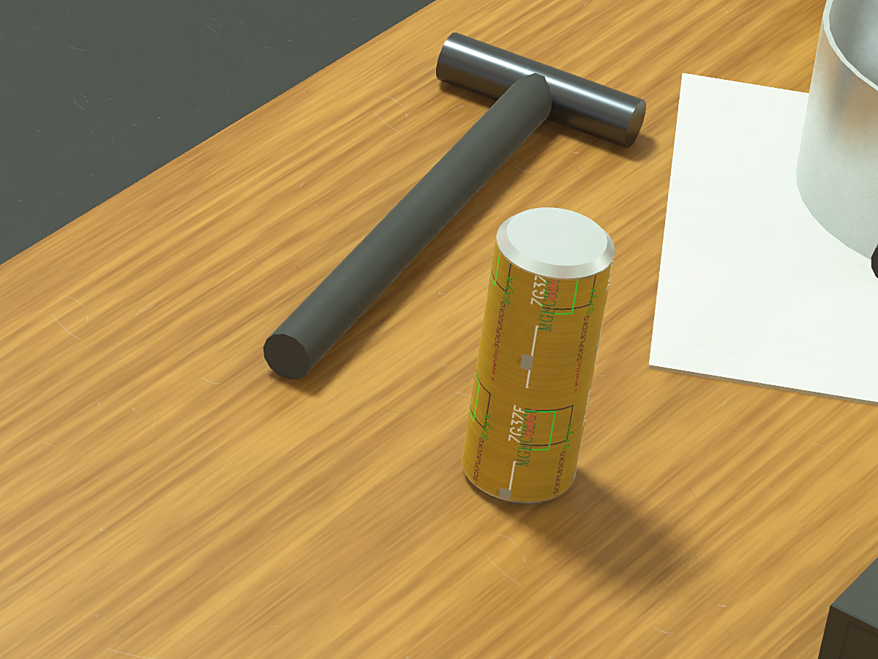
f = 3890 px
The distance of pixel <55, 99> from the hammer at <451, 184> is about 1.53 meters.
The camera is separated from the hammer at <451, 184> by 1.94 meters.
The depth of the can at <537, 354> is 1.73 meters.
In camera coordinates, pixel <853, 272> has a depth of 1.96 meters.
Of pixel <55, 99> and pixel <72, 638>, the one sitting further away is pixel <55, 99>.
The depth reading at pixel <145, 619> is 1.68 meters.
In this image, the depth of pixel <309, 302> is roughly 1.85 meters.
